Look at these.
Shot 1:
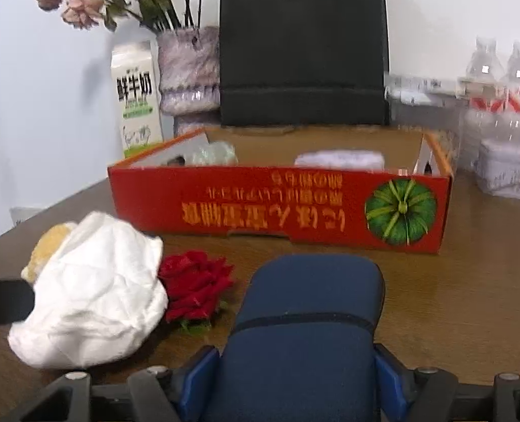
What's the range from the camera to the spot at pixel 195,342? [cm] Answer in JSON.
{"estimate_cm": 22}
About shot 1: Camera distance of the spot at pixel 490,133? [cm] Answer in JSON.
{"estimate_cm": 49}
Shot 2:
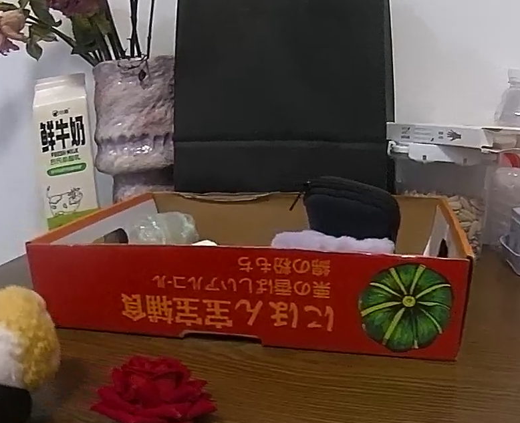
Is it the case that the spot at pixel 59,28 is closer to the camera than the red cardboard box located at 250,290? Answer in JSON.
{"estimate": false}
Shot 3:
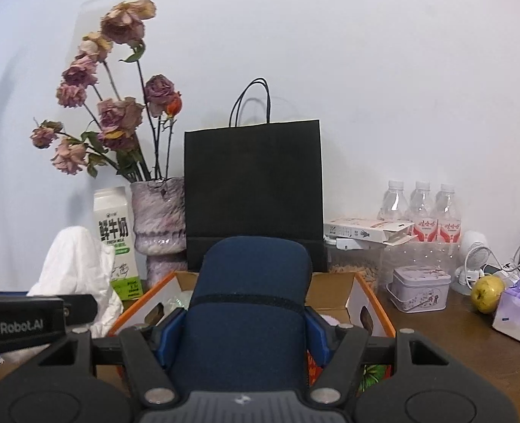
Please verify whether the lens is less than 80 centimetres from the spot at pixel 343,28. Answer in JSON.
{"estimate": true}
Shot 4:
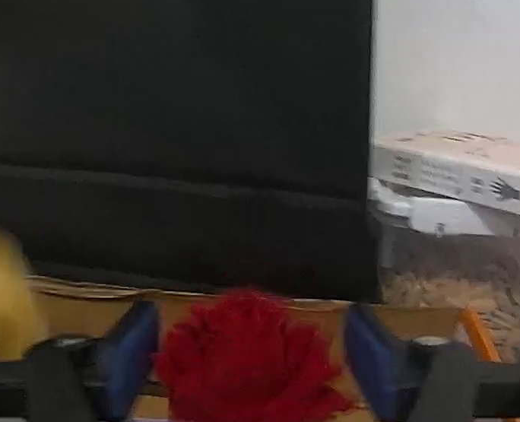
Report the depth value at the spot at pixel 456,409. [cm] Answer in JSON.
{"estimate_cm": 7}
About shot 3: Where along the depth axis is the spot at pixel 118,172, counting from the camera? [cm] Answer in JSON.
{"estimate_cm": 52}
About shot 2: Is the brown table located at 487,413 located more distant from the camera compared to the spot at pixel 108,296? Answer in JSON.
{"estimate": false}
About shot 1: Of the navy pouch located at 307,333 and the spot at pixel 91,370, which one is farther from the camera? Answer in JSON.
{"estimate": "spot at pixel 91,370"}
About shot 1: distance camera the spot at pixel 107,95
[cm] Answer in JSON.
{"estimate_cm": 82}
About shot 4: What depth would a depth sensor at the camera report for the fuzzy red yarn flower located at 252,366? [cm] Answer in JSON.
{"estimate_cm": 12}
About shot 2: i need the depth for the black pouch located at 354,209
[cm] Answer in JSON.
{"estimate_cm": 34}
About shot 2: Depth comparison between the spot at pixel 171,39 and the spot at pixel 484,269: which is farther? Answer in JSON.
{"estimate": "spot at pixel 171,39"}
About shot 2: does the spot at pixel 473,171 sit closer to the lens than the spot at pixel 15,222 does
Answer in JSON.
{"estimate": true}
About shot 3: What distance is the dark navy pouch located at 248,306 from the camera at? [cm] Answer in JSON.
{"estimate_cm": 12}
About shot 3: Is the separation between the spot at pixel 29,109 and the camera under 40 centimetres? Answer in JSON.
{"estimate": false}
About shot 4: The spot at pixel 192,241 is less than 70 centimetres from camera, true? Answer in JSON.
{"estimate": true}
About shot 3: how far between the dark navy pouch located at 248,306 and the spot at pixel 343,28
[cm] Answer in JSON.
{"estimate_cm": 63}
